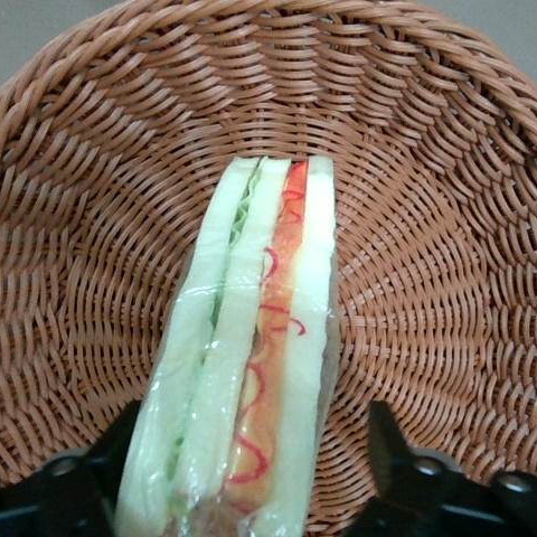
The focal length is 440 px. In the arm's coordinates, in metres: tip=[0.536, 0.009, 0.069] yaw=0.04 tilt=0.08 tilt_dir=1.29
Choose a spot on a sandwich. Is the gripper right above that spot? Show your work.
Sandwich: at (256, 422)
Where the gripper would land: (262, 413)
Error right in the picture ≈ 0.001 m
Error up in the picture ≈ 0.016 m (measured in the arm's xy plane; from this camera angle, the point appears below the landing spot)
Picture right, in the arm's axes = (cos(yaw), sin(yaw)) = (cos(0.04), sin(0.04)) = (0.999, 0.040)
Picture up, in the arm's axes = (-sin(yaw), cos(yaw)) = (-0.040, 0.999)
Move = error right × picture right + error up × picture up = 0.001 × (0.999, 0.040) + 0.016 × (-0.040, 0.999) = (0.000, 0.016) m
Target = tip + move = (0.536, 0.009) + (0.000, 0.016) = (0.536, 0.025) m
Distance to move = √(0.000² + 0.016²) = 0.016 m
Lined up (within 0.02 m)? 0.016 < 0.02, so yes
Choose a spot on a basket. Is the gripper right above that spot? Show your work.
Basket: at (471, 223)
Where the gripper would land: (262, 413)
Error right in the picture ≈ 0.101 m
Error up in the picture ≈ 0.072 m
Picture right, in the arm's axes = (cos(yaw), sin(yaw)) = (cos(0.04), sin(0.04)) = (0.999, 0.040)
Picture up, in the arm's axes = (-sin(yaw), cos(yaw)) = (-0.040, 0.999)
Move = error right × picture right + error up × picture up = 0.101 × (0.999, 0.040) + 0.072 × (-0.040, 0.999) = (0.098, 0.076) m
Target = tip + move = (0.536, 0.009) + (0.098, 0.076) = (0.634, 0.085) m
Distance to move = √(0.098² + 0.076²) = 0.124 m
Lined up (within 0.02 m)? 0.124 ≥ 0.02, so no
